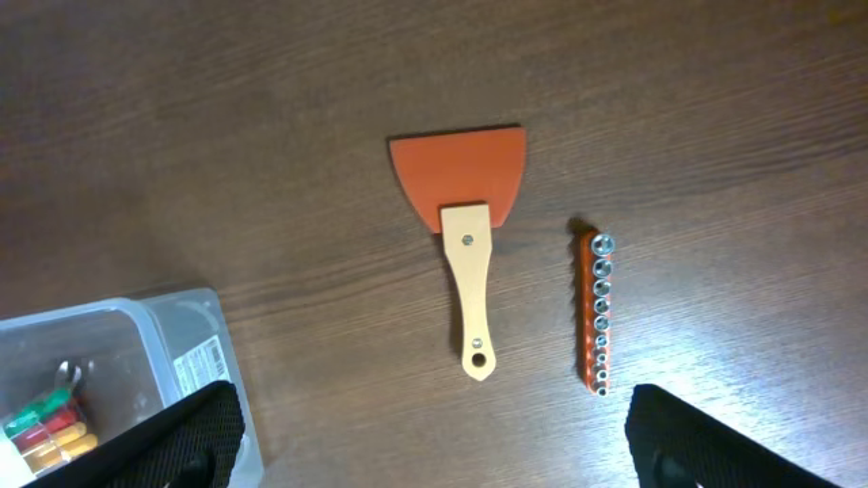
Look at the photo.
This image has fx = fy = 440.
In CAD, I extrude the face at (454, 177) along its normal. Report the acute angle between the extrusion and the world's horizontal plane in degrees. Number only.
85
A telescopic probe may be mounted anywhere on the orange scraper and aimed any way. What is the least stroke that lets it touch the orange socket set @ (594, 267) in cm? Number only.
5
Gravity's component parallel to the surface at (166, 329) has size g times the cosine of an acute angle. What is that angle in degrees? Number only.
9
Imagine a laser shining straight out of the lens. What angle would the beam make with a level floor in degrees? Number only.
85
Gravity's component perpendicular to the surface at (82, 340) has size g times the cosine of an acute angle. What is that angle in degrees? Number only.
0
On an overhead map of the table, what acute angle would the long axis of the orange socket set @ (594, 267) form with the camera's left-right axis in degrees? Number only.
89
